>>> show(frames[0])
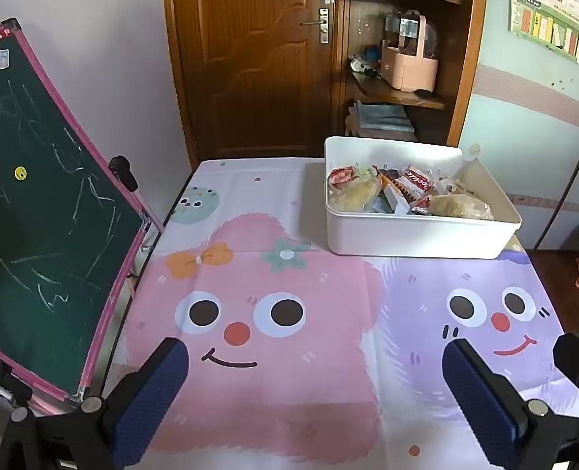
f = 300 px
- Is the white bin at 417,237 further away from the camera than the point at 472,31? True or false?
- False.
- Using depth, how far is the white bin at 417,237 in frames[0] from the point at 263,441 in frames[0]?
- Around 33.6 centimeters.
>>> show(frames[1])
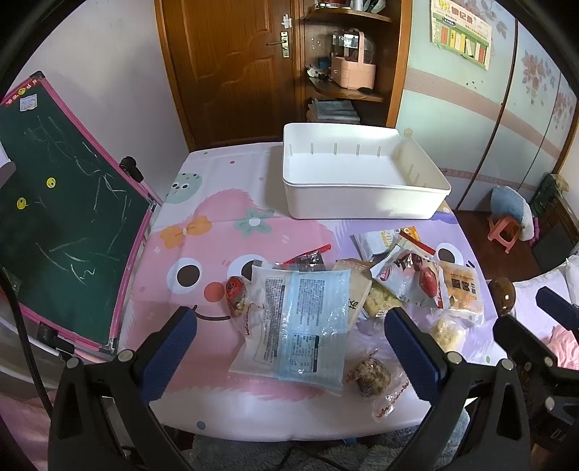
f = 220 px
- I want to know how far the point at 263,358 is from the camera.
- Around 23.0 centimeters.
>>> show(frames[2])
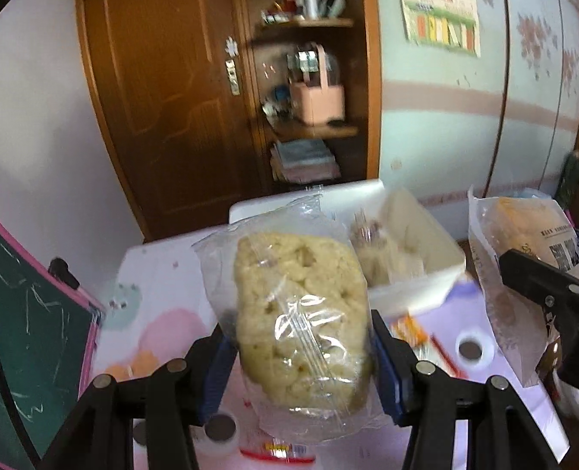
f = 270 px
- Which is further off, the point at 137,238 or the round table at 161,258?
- The point at 137,238.
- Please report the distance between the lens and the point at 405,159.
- Around 97.9 centimeters.
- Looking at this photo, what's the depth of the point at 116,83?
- Around 104.9 centimeters.
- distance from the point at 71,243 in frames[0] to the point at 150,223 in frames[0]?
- Around 26.8 centimeters.
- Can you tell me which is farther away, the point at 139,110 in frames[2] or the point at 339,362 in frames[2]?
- The point at 139,110 in frames[2].
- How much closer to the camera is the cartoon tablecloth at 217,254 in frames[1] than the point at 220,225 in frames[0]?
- 15.5 centimeters.
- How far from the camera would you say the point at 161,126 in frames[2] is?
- Around 127.7 centimeters.
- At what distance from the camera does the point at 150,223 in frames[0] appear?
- Around 76.0 centimeters.
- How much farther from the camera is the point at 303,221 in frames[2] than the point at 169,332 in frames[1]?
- 4.3 centimeters.
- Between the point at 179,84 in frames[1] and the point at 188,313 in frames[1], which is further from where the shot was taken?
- The point at 179,84 in frames[1].
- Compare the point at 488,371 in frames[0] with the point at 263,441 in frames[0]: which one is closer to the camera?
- The point at 488,371 in frames[0].
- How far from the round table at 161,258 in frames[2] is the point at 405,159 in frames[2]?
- Around 95.0 centimeters.
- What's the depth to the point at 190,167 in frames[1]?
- Around 54.0 centimeters.
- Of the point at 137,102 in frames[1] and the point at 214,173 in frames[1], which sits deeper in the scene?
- The point at 137,102 in frames[1].
